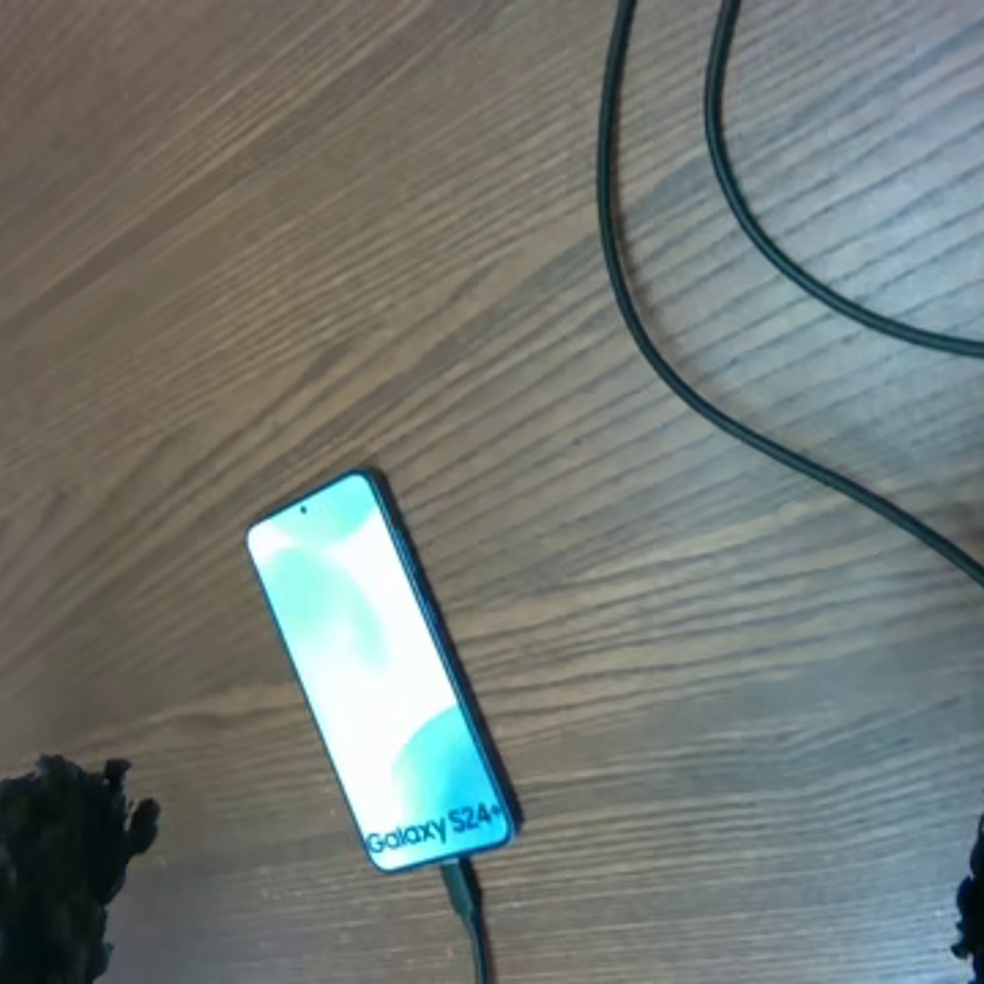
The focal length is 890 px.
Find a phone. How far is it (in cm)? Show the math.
Location: (332, 556)
Edges: (308, 495), (448, 856)
Size in the image = √((448 − 308)² + (856 − 495)²) = 387 px
Physical size ≈ 15.8 cm
Distance = focal length × physical size / size in the image = 890 × 15.8 / 387 = 36.3 cm
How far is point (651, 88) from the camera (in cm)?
30.0
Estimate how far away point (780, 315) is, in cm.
29.1
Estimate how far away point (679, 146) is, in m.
0.298
